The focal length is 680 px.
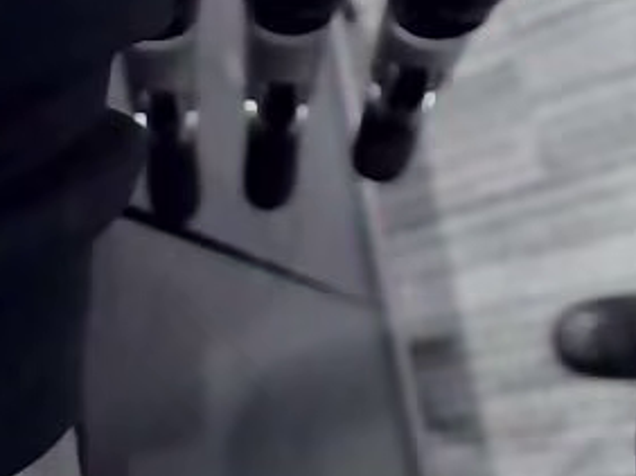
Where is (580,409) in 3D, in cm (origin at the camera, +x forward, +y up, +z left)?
(55.4, -13.7, -20.8)

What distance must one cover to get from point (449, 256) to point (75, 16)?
1.905ft

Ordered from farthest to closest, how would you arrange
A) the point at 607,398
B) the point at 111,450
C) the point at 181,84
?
the point at 607,398 → the point at 111,450 → the point at 181,84

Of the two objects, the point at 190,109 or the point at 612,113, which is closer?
the point at 190,109

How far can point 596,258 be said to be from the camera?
56.5cm

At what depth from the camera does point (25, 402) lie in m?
0.063

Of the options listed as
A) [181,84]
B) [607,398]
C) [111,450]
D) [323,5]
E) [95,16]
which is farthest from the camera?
[607,398]

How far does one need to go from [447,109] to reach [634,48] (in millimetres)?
149

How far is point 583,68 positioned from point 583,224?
129mm

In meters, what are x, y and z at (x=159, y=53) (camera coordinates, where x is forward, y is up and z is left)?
(0.127, 0.034, 0.030)

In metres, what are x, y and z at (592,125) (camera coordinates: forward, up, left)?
(0.581, 0.090, -0.220)

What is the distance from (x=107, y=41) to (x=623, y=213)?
0.567 meters

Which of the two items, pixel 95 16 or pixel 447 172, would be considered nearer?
pixel 95 16

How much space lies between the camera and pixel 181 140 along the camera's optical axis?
0.155 metres

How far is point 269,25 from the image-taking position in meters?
0.121

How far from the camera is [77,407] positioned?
7.3 centimetres

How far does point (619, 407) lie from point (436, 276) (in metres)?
0.176

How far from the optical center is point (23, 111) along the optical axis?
5.1 cm

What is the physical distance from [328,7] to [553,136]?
515 mm

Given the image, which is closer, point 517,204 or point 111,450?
point 111,450

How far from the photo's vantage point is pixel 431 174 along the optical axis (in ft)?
2.073

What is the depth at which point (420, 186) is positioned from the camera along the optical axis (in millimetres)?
635

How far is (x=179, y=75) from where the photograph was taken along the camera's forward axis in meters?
0.138
